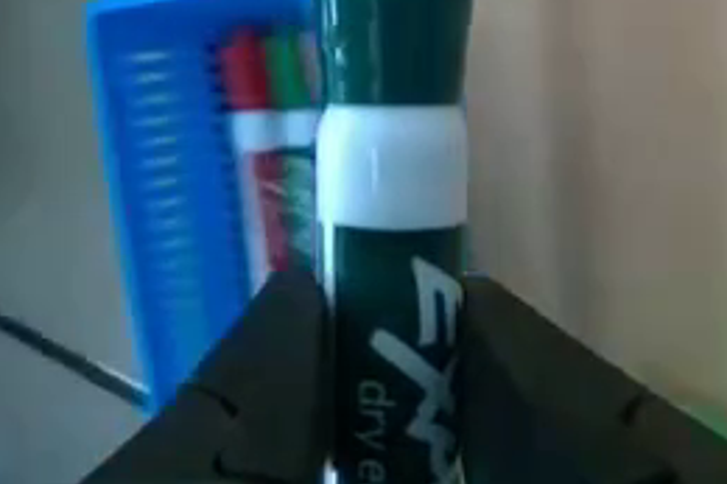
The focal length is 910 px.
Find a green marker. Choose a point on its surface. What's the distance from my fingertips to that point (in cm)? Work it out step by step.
Where the fingertips would meet: at (402, 315), depth ≈ 11.0 cm
Green marker: at (387, 205), depth ≈ 9.4 cm
Forward = object depth - fingertip depth = 9.4 - 11.0 = -1.6 cm
Right of the fingertips ≈ -0.3 cm
Down from the fingertips ≈ -1.4 cm
Distance = √(forward² + right² + down²) = √((-1.6)² + (-0.3)² + (-1.4)²) = 2.1 cm
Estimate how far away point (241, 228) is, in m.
0.322
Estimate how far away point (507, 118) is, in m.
0.252
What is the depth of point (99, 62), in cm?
29.4
